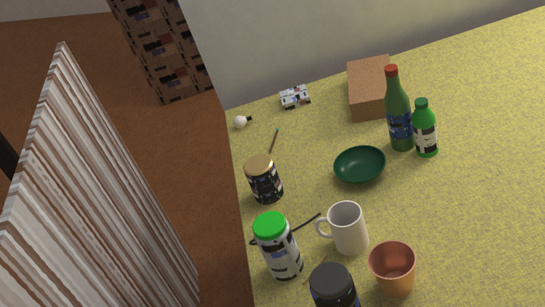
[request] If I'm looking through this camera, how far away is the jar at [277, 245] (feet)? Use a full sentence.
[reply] In this image, the depth of the jar at [277, 245] is roughly 4 ft.
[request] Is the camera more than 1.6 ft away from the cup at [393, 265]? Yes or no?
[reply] Yes.
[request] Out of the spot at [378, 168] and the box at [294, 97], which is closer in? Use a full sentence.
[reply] For the spot at [378, 168] versus the box at [294, 97], closer to the camera is the spot at [378, 168].
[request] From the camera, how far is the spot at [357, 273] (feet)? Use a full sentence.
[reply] The z-distance from the camera to the spot at [357, 273] is 4 ft.
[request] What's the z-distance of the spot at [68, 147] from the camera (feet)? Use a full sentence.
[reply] The depth of the spot at [68, 147] is 4 ft.
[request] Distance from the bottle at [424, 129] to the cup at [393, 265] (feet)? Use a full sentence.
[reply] The bottle at [424, 129] lies at a distance from the cup at [393, 265] of about 1 ft.
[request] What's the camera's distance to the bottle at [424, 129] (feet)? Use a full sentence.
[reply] In camera coordinates, the bottle at [424, 129] has a depth of 4 ft.
